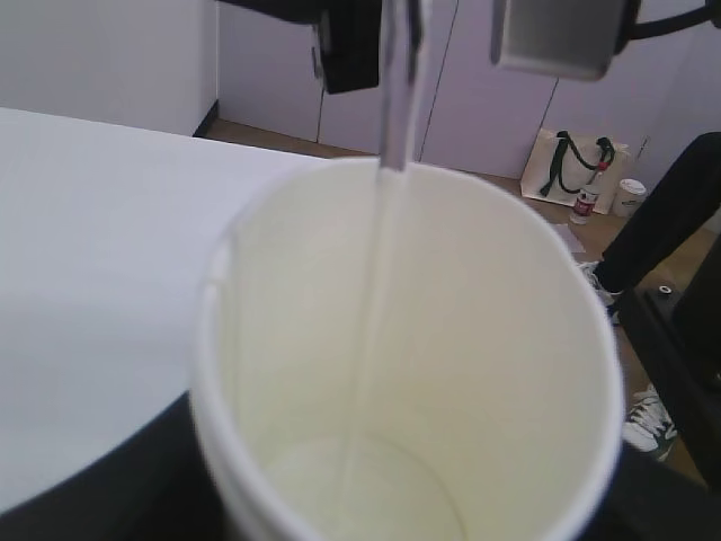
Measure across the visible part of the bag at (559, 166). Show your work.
Real size ≈ 33.3 cm
Edges: (528, 159), (619, 179)
Apparent size = √((619 - 528)² + (179 - 159)²) = 93 px
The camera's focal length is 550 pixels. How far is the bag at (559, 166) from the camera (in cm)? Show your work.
Distance = focal length · real size / apparent size = 550 · 33.3 / 93 = 196.9 cm
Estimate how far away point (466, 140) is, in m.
2.066
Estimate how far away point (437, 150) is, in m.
2.099
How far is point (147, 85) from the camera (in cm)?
131.9
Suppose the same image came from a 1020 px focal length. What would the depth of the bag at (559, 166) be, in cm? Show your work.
Distance = focal length · real size / apparent size = 1020 · 33.3 / 93 = 365.2 cm
